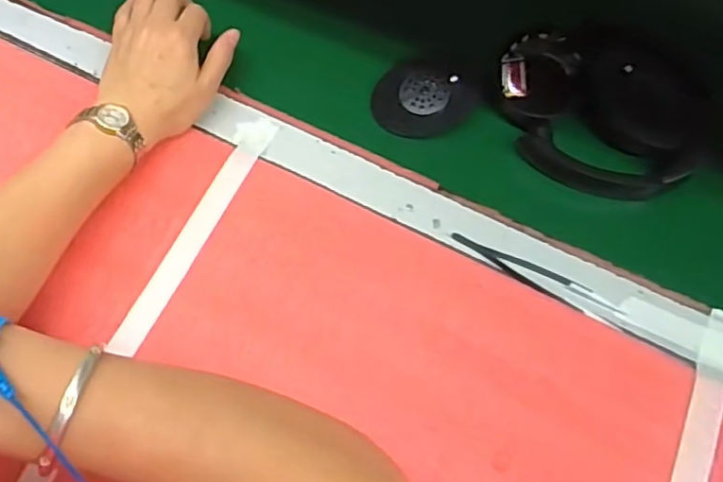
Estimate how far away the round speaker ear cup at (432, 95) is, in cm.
49.9
